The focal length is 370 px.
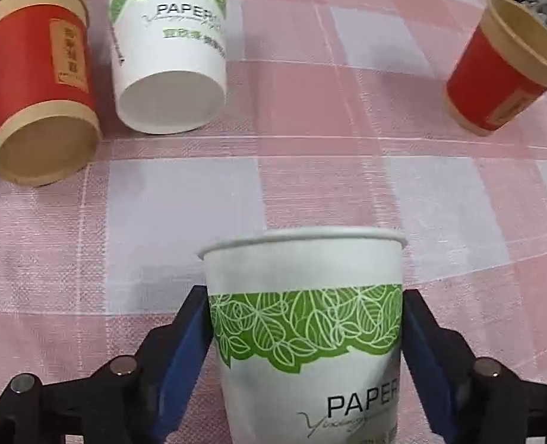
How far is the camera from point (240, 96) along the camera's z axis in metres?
0.205

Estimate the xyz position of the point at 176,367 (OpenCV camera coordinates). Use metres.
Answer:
(-0.025, 0.037, 0.085)

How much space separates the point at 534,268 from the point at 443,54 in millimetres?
194

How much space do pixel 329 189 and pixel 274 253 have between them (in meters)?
0.103

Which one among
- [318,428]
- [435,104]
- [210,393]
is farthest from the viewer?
[435,104]

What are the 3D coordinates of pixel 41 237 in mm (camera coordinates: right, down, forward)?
(-112, 9, 151)

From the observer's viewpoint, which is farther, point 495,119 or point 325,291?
point 495,119

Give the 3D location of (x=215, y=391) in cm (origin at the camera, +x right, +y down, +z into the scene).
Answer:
(-2.6, 7.1, 14.1)

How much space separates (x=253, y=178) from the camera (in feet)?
0.605

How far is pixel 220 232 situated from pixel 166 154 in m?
0.051

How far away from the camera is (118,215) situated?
0.537 feet

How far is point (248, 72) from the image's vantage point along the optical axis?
21.5cm

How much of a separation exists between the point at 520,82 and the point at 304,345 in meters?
0.204

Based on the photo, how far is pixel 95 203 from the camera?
6.44 inches

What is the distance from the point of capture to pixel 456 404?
6.6cm

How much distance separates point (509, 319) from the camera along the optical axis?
0.578 feet

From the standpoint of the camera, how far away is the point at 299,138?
0.655 ft

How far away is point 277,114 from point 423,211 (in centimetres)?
10.1

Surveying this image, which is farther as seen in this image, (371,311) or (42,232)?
(42,232)

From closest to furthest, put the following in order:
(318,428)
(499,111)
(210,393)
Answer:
(318,428), (210,393), (499,111)

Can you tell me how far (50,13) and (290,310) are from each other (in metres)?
0.169

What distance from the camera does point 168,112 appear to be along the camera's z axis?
0.545 feet

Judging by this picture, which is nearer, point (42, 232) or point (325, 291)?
point (325, 291)
